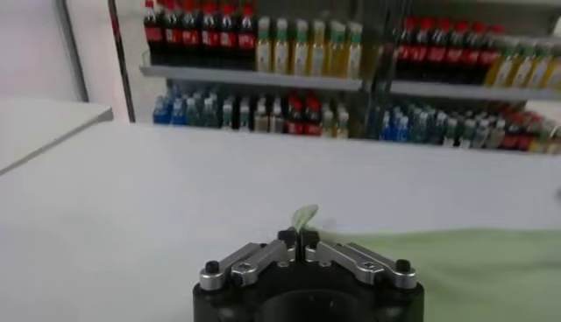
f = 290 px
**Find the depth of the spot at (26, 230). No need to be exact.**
It's roughly 9 in from the lens.

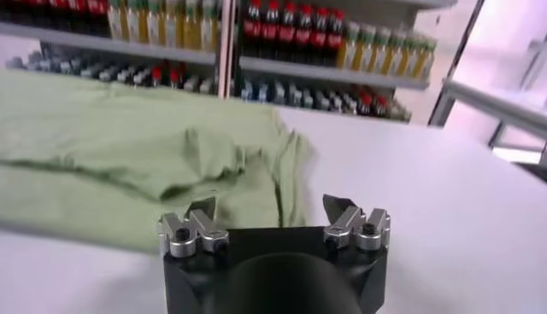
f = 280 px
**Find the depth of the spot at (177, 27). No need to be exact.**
It's roughly 45 in from the lens.

